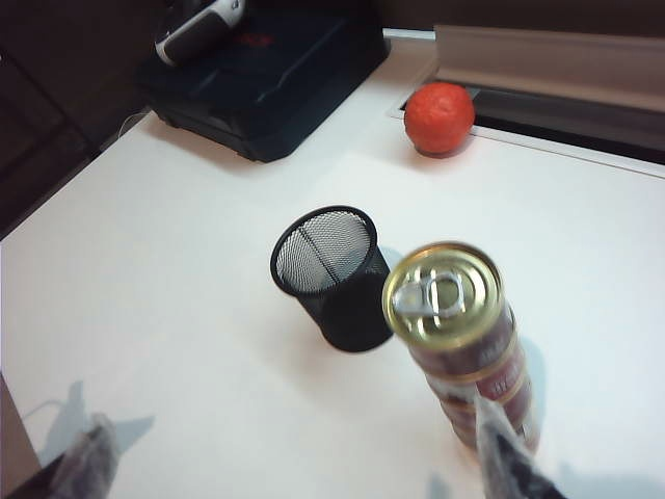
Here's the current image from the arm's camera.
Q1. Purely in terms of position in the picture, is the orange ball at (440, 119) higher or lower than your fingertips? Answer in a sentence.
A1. In the picture, the orange ball at (440, 119) appears higher than the fingertips.

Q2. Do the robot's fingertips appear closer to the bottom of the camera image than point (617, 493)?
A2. No.

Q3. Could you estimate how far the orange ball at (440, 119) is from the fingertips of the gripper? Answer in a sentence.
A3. I'd put it at 44.0 cm.

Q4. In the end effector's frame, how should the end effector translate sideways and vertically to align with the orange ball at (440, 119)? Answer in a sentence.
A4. Go 10.4 cm to the right and 5.9 cm down.

